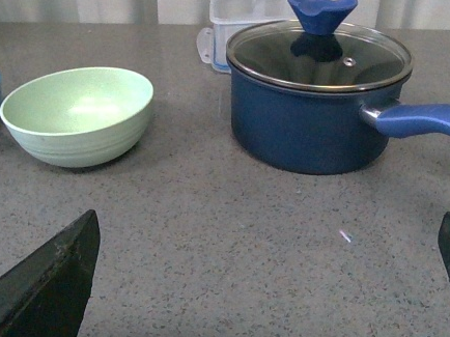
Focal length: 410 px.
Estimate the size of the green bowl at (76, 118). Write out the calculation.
Physical span: about 12.6 cm
Edges: (1, 117), (150, 117)
Apparent span = 150 - 1 = 149 px
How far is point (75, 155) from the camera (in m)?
0.342
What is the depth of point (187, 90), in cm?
51.8
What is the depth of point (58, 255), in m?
0.081
